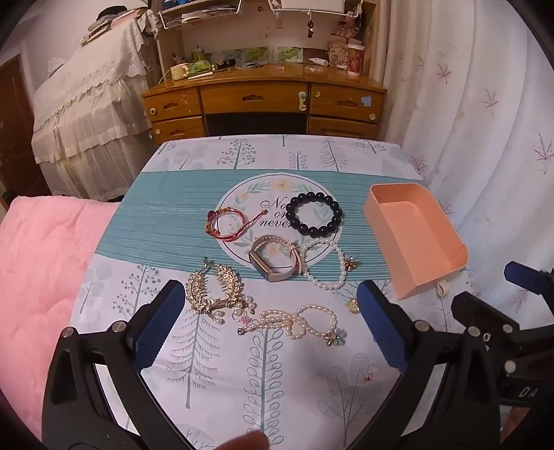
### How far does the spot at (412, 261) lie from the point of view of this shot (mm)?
Around 267 mm

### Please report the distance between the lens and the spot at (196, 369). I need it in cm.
Around 18.8 cm

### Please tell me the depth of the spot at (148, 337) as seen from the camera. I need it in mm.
Around 65 mm

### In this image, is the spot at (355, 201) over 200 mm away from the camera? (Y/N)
Y

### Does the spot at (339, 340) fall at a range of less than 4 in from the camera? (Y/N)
N

